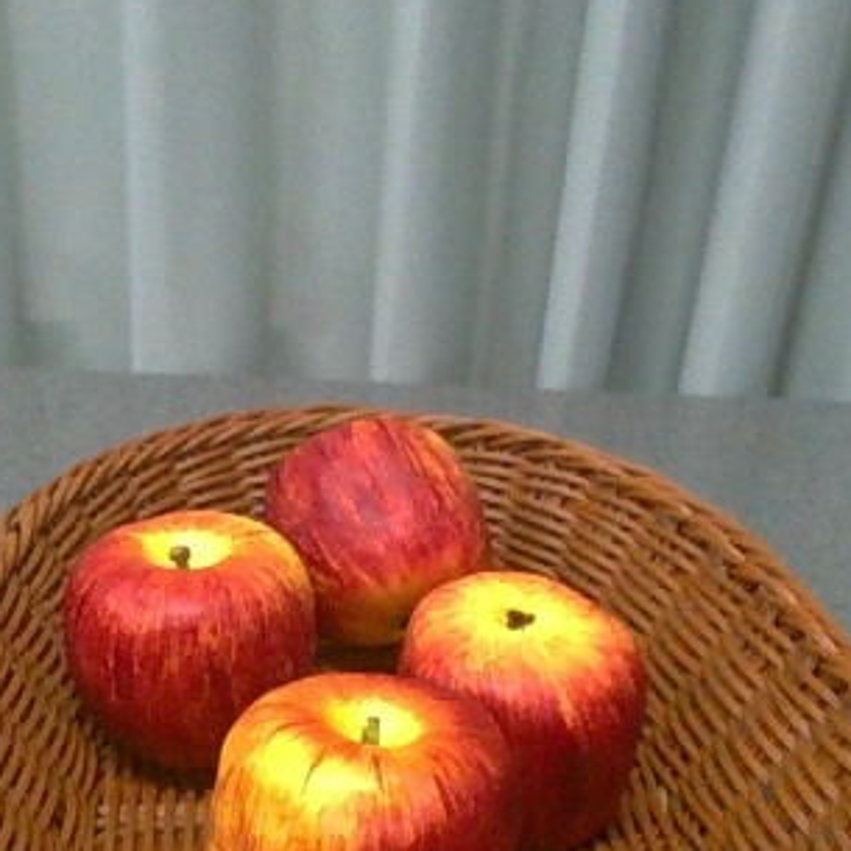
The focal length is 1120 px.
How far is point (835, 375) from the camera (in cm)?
66.6
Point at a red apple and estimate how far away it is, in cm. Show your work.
Location: (193, 601)
Edge pixels: (93, 711), (275, 534)
Apparent size = √((275 - 93)² + (711 - 534)²) = 254 px
Physical size ≈ 7.1 cm
Distance from the camera = focal length × physical size / apparent size = 1120 × 7.1 / 254 = 31.3 cm
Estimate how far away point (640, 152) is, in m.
0.594
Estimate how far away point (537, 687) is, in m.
0.271
